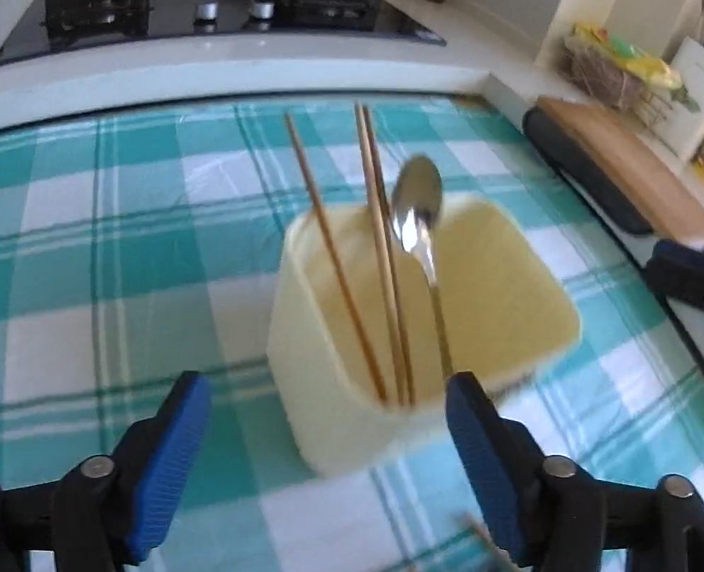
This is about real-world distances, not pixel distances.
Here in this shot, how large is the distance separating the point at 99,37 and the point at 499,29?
0.848m

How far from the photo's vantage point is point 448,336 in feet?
1.102

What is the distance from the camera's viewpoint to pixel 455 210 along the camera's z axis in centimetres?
29.1

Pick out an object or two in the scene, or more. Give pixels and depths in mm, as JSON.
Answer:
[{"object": "chopsticks", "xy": [385, 254], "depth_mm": 265}, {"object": "cream container", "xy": [507, 294], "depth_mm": 290}]

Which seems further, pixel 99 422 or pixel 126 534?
pixel 99 422

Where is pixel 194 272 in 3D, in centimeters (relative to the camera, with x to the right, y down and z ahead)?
(-13.2, -1.1, 35.2)

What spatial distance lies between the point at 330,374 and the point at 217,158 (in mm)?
333

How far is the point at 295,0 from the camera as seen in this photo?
0.664 m

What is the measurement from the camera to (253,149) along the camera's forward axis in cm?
47.1

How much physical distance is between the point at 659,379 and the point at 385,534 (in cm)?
36.0

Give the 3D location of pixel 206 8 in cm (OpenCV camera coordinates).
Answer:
(-21.1, -40.9, 52.8)

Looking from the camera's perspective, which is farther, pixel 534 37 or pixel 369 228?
pixel 534 37

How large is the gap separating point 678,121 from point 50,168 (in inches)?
43.38

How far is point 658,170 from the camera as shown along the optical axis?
22.49 inches

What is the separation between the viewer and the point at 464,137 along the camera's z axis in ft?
1.972

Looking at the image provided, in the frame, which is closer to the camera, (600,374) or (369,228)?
(369,228)

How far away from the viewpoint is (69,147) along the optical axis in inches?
16.00

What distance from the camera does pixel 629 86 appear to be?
2.270 feet
